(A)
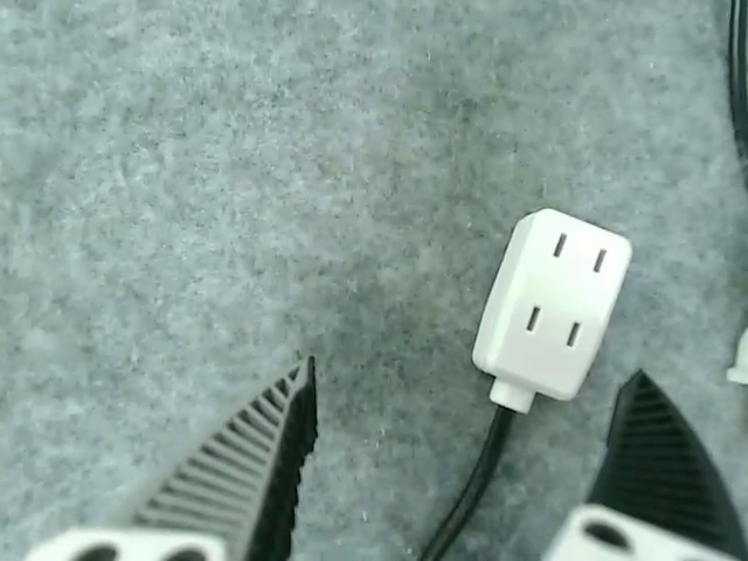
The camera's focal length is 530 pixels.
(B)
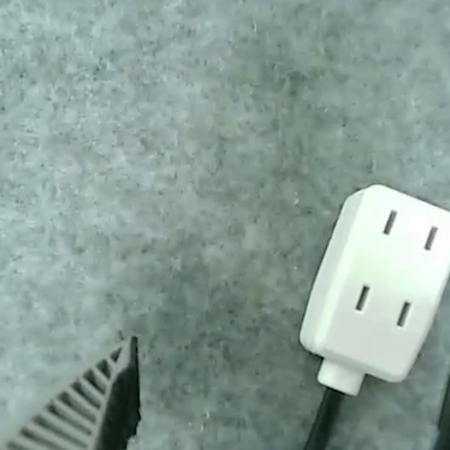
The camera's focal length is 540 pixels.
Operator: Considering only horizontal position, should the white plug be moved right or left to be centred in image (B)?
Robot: left
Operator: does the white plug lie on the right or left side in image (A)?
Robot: right
